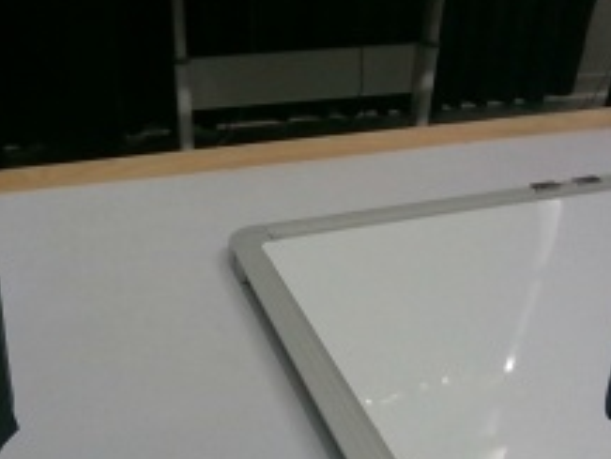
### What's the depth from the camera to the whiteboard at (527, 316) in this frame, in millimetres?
about 290 mm

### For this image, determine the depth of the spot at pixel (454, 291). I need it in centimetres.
about 30.6 cm

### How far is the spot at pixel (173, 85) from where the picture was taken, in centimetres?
about 174.8 cm

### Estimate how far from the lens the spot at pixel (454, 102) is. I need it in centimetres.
about 216.4 cm

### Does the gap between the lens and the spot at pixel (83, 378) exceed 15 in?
no

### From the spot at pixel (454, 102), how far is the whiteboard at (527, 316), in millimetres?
about 1972 mm

